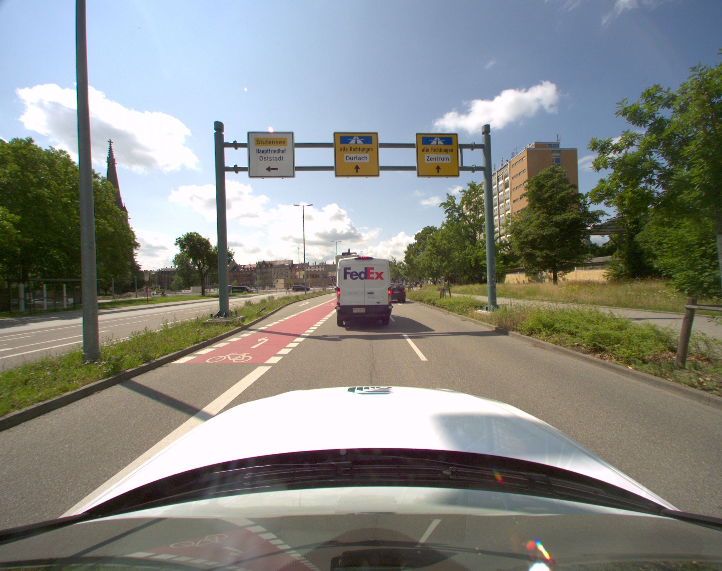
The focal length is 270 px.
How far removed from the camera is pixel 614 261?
26.3 metres

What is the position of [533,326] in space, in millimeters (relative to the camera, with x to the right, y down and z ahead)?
(4421, 1110, 7123)

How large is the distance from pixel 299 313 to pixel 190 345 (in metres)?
8.55

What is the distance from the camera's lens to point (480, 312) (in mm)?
11100

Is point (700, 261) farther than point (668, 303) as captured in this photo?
Yes

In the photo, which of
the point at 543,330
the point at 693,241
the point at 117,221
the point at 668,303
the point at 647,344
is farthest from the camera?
the point at 117,221

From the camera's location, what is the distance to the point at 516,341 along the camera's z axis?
23.0 ft

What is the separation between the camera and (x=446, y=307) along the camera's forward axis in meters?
14.2

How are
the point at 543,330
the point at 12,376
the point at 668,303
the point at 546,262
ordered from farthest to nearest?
the point at 546,262 > the point at 668,303 > the point at 543,330 > the point at 12,376

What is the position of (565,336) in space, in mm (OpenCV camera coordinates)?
(4681, 1223, 6335)

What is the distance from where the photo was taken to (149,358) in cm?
518

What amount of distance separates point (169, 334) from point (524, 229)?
87.7 ft

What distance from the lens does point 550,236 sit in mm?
23386

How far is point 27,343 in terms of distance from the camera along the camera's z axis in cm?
941

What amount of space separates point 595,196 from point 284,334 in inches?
324

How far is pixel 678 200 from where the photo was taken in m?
4.16

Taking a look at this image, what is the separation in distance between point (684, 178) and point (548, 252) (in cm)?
2152

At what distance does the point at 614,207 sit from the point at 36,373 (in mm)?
9947

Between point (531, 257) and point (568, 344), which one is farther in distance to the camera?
point (531, 257)

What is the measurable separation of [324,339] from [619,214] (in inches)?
272

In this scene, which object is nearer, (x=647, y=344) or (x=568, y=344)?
(x=647, y=344)

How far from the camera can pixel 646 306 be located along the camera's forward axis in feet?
34.8

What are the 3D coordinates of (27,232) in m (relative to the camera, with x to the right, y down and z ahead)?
(-26.27, -3.91, 20.95)
